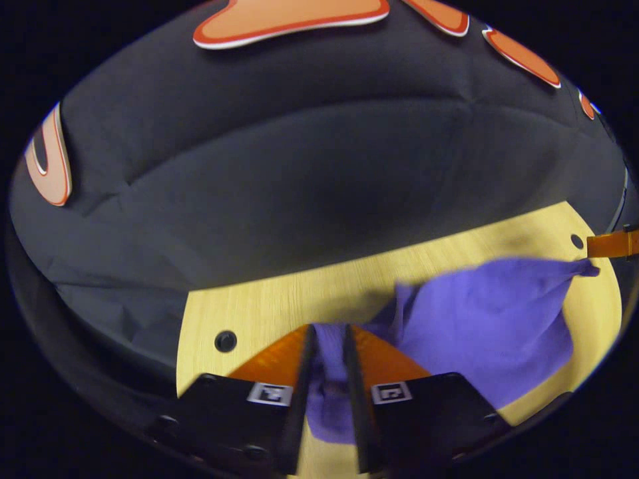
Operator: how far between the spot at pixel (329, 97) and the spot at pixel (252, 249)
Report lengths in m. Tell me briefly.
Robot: My estimate is 0.242 m.
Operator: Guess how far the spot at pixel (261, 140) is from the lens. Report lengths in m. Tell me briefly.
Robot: Roughly 0.156 m.
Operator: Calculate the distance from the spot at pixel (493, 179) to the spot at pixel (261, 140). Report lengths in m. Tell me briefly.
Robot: My estimate is 0.317 m.
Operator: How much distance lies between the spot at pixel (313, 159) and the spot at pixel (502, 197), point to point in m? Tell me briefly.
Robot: They're about 0.348 m apart.
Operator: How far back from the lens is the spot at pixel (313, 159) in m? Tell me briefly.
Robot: Roughly 0.183 m from the viewpoint.
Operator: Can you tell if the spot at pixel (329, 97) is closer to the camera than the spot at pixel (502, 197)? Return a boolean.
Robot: True
